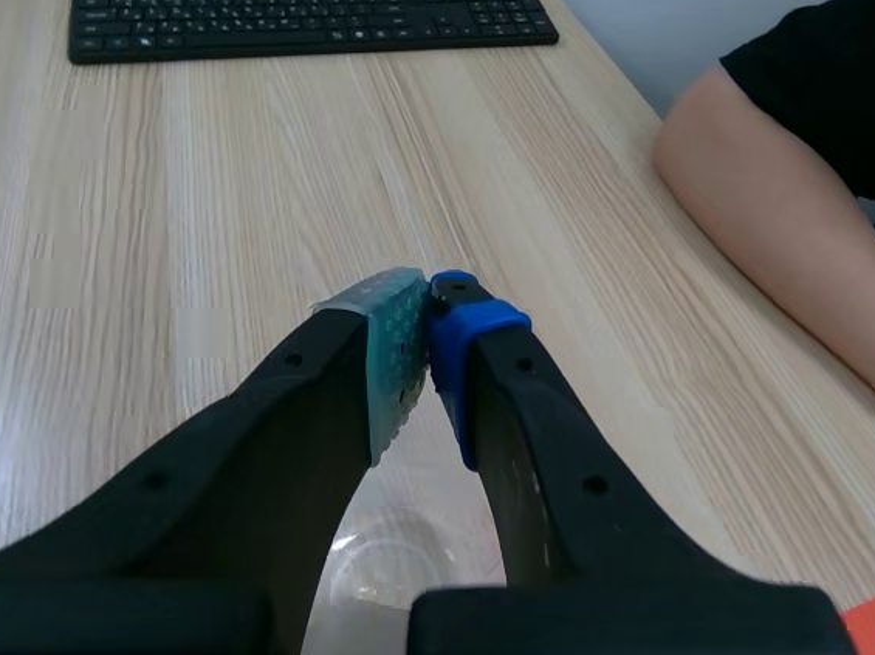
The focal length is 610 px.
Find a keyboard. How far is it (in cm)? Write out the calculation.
Location: (199, 16)
Opposite edges: (71, 19), (547, 16)
Size in the image = sqrt((547 - 71)^2 + (19 - 16)^2) = 476 px
Physical size: about 40.6 cm
Distance = focal length * physical size / size in the image = 610 * 40.6 / 476 = 52.0 cm
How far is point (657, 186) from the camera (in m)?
0.47
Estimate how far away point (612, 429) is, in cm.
32.7
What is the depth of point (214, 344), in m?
0.33
